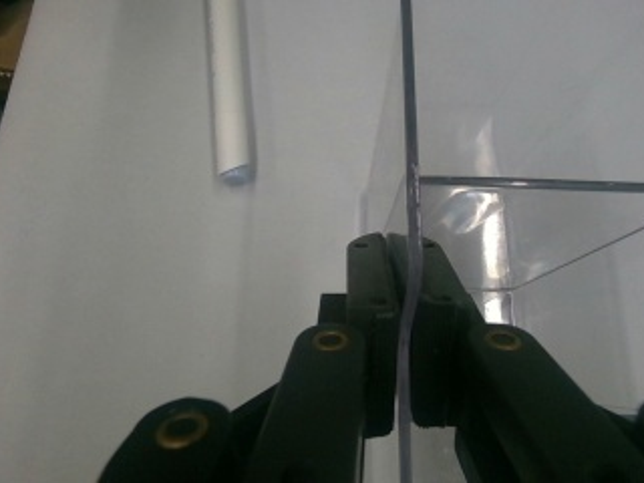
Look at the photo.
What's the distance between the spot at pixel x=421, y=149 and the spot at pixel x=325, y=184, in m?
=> Close to 0.05 metres.
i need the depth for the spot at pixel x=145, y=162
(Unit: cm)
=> I'd estimate 19 centimetres.
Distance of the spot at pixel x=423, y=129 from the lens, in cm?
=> I'd say 19 centimetres.
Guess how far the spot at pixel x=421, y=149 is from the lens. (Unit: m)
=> The depth is 0.19 metres.
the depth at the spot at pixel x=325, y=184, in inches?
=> 7 inches.
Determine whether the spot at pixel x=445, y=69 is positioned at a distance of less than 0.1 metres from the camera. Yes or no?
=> no
